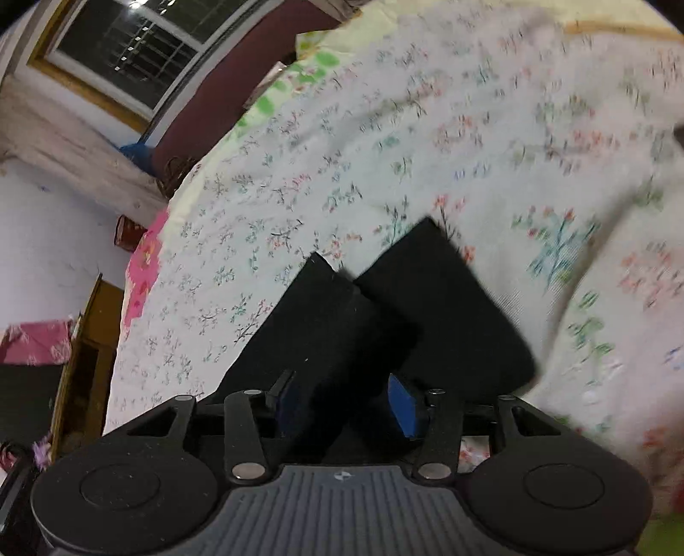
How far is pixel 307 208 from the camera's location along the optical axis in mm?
337

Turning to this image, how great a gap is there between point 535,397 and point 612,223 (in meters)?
0.103

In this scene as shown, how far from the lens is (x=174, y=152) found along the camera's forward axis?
1.708 metres

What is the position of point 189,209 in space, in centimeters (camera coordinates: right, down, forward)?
(-36.4, -21.2, 65.5)

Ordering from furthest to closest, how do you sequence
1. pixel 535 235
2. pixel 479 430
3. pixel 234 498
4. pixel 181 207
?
pixel 181 207 > pixel 535 235 > pixel 479 430 > pixel 234 498

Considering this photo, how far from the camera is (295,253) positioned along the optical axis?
315mm

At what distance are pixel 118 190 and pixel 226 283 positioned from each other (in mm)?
1966

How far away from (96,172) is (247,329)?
2143 mm

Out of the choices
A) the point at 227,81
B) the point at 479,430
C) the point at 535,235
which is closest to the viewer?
the point at 479,430

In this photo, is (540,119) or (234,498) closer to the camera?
(234,498)

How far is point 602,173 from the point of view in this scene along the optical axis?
0.427 ft

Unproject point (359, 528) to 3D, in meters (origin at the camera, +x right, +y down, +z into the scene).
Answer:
(0.002, 0.038, 0.042)

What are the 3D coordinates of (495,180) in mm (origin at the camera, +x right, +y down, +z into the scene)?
(99, -79, 182)

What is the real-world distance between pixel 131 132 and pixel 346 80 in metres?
2.083

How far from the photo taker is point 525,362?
0.134 meters

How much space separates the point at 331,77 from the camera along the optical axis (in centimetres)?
42.1

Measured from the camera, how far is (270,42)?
1.382m

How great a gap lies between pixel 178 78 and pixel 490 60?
2.187 m

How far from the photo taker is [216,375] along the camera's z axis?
31.6 centimetres

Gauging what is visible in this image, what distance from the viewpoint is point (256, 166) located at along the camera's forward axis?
1.651 feet

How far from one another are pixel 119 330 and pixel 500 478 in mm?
1515

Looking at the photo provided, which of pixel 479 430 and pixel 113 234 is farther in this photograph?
pixel 113 234

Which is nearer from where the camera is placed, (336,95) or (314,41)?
(336,95)
